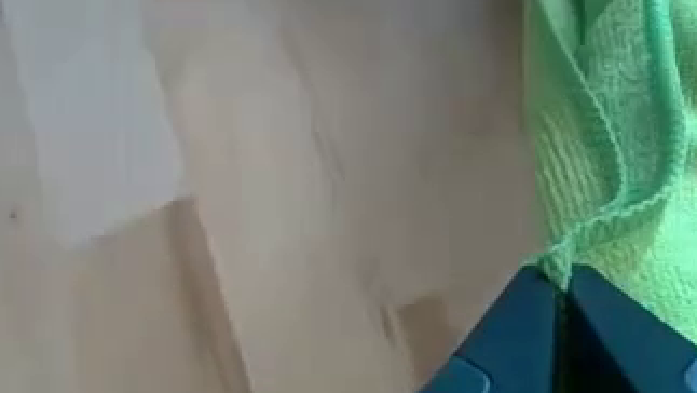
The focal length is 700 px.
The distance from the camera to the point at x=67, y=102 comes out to 0.24 meters.
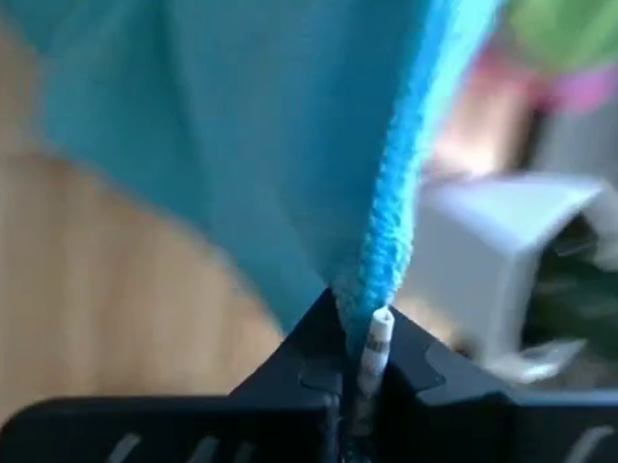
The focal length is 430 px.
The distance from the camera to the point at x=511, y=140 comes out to 0.44 meters.
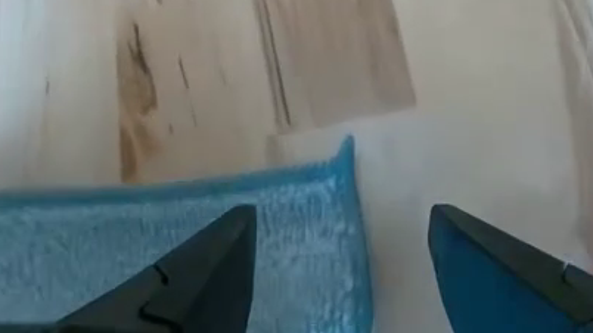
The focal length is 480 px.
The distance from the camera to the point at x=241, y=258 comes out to 0.09 meters.
